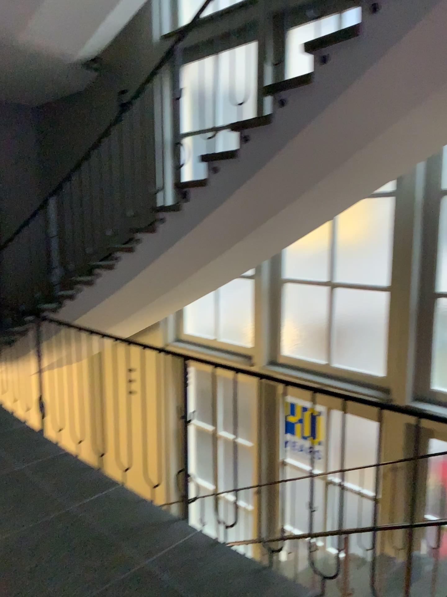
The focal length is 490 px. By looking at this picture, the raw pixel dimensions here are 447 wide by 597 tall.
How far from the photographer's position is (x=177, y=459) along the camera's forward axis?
265 cm

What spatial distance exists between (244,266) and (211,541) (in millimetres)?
2514

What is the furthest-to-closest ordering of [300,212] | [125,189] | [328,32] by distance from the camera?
[125,189] > [300,212] > [328,32]

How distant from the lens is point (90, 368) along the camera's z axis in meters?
3.23

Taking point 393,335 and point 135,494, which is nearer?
point 135,494

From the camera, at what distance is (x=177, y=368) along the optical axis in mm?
2590

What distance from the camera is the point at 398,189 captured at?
4355 mm

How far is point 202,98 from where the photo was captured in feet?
10.8

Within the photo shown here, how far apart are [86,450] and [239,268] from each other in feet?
6.69

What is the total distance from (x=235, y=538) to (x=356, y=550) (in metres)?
0.91

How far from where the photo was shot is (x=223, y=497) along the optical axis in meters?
2.54

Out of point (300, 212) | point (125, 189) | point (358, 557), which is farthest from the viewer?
point (125, 189)

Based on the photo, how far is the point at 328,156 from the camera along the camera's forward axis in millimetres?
3012

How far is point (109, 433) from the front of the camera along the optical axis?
10.3ft

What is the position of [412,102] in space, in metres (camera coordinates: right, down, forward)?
(1.02, -1.02, 2.66)

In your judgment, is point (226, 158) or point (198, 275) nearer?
point (226, 158)

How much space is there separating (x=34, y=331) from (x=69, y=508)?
58.4 inches

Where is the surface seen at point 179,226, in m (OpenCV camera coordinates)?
(-0.32, -0.48, 3.64)

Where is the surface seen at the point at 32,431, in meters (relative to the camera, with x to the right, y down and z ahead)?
(-1.50, 1.10, 3.90)

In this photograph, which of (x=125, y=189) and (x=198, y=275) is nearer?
(x=125, y=189)

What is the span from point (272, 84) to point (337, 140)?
49cm

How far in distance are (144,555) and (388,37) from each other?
2.72 meters

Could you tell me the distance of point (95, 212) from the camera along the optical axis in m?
4.25
